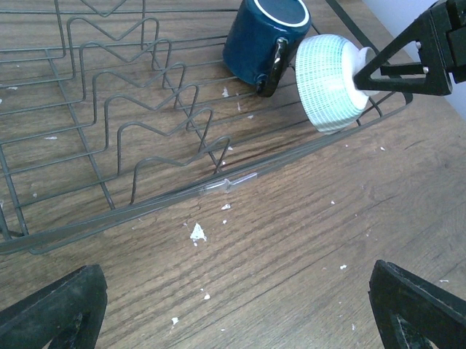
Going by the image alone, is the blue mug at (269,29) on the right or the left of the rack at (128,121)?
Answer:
right
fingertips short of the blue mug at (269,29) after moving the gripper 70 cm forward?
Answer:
no
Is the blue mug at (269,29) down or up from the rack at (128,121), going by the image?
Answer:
up
